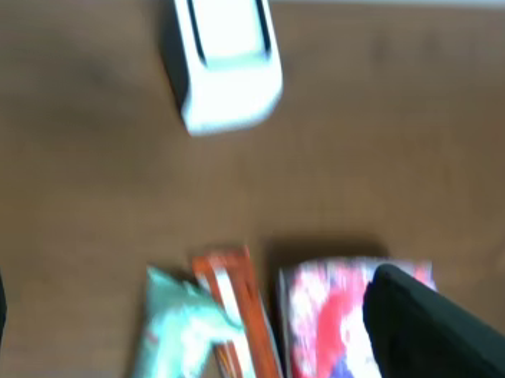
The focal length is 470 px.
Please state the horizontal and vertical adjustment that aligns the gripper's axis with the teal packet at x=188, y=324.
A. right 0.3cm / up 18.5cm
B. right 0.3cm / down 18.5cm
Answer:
B.
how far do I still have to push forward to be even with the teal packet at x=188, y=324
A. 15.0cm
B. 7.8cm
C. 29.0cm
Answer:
A.
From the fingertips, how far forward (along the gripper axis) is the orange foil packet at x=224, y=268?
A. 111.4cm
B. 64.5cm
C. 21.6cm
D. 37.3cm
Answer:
C.
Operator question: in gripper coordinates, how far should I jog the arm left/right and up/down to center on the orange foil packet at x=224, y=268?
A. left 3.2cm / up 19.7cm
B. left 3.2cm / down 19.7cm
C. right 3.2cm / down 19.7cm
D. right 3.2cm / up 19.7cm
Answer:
C.
